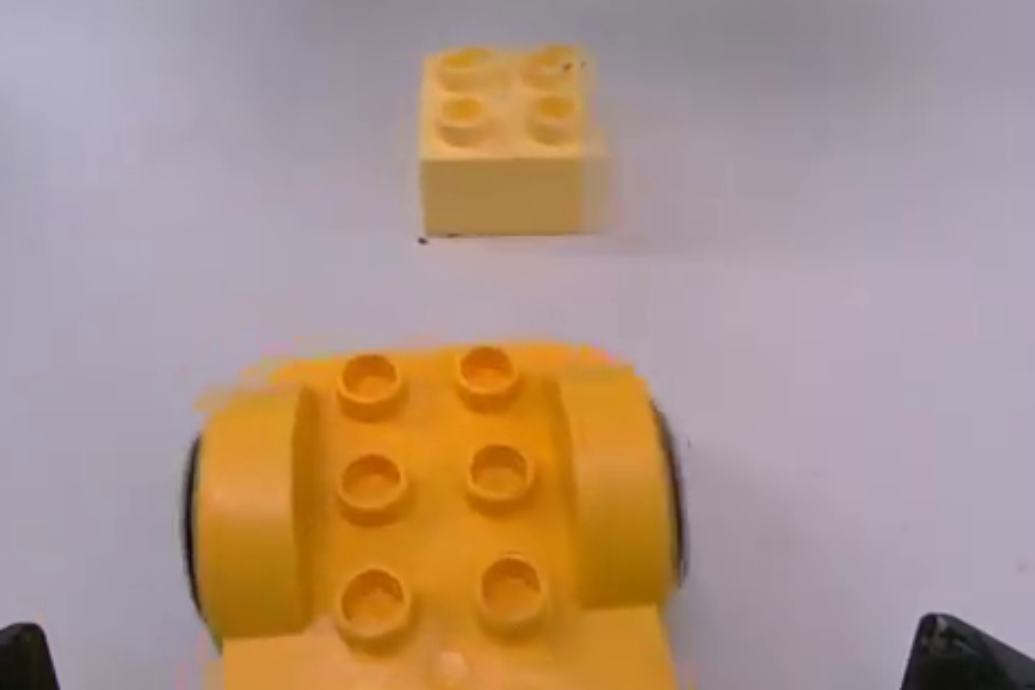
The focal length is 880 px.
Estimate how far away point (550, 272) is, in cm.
16.4
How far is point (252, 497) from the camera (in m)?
0.099
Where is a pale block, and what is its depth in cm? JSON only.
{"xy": [508, 145], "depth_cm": 15.7}
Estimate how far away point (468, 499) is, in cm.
10.8
